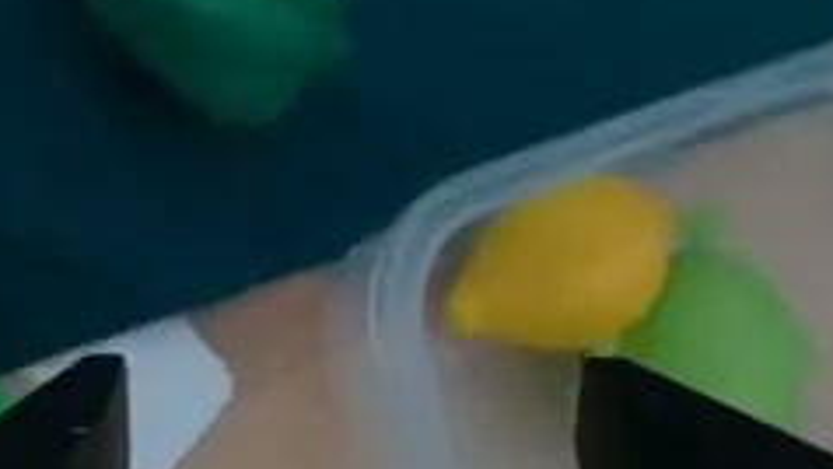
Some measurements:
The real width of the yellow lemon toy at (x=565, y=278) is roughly 47mm.
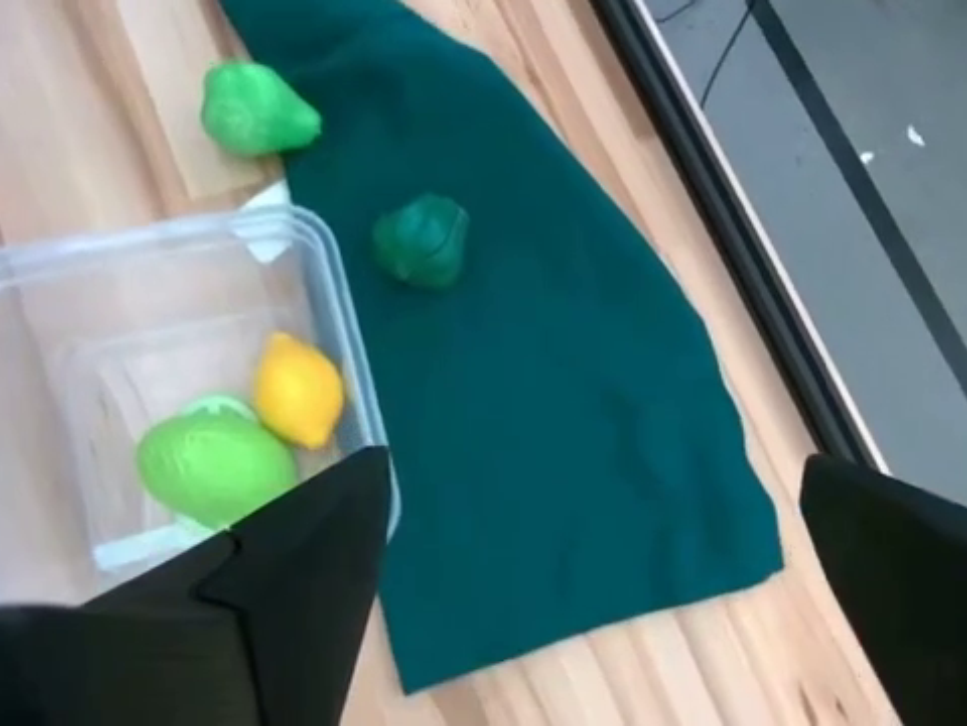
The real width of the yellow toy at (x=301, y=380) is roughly 43mm.
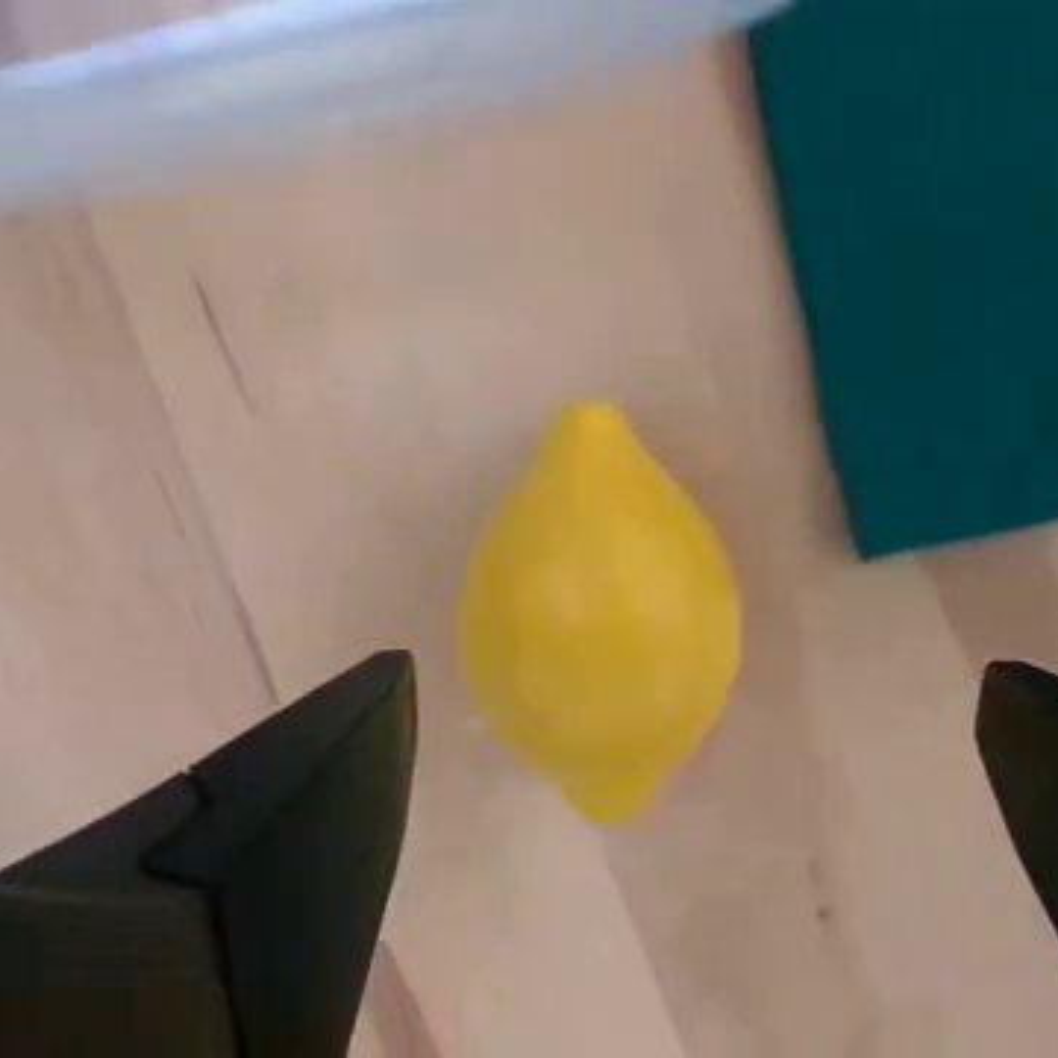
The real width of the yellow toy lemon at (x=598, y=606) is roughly 45mm.
